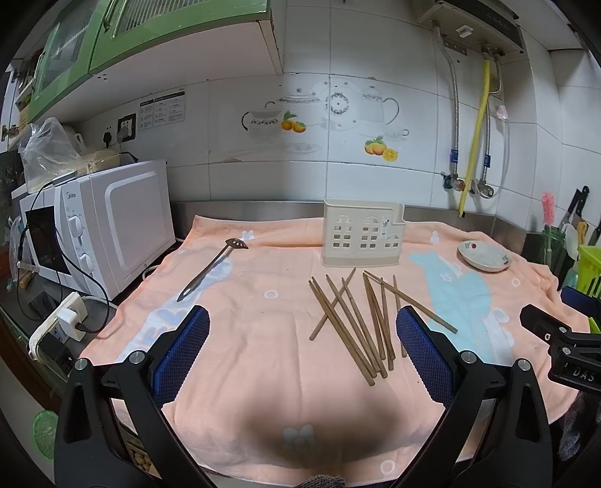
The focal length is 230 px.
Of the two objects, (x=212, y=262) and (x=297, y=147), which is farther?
(x=297, y=147)

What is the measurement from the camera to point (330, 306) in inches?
14.75

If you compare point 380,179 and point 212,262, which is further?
point 380,179

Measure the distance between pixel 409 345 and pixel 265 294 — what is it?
346 millimetres

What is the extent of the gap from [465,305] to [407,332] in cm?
40.0

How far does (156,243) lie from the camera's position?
19.76 inches

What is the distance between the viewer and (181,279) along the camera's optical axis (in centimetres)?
43.7

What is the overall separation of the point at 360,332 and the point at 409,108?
0.596 meters

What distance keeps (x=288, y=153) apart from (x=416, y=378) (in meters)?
0.573

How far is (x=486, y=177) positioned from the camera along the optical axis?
0.588 meters

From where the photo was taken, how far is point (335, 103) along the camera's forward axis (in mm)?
531

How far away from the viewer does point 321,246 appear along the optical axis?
0.621 metres

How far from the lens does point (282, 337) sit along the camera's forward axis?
319mm

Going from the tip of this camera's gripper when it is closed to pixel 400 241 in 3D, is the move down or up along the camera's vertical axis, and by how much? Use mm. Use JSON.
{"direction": "up", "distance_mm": 37}

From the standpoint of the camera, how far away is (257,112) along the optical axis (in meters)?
0.538

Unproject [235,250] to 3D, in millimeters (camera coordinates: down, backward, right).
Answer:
(19, -560, -166)

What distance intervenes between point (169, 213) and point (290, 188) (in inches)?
13.49

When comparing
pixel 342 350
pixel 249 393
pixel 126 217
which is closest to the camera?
pixel 249 393

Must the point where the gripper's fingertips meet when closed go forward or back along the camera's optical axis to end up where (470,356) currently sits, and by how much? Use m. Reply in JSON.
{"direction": "back", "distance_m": 0.070}

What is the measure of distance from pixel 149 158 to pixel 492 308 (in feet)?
3.239

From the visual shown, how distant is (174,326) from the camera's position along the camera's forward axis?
1.045 ft

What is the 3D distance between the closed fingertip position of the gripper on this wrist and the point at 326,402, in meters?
0.176

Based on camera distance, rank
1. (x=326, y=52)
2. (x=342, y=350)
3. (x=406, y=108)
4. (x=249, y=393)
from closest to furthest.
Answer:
(x=249, y=393) → (x=342, y=350) → (x=326, y=52) → (x=406, y=108)

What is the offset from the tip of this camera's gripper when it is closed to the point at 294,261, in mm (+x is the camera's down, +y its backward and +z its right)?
(9, -407, -18)

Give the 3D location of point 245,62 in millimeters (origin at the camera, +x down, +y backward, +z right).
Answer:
(-405, -392, -128)

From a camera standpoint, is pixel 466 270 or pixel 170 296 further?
pixel 466 270

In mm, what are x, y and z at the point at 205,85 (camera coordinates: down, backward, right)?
(-439, -496, -273)
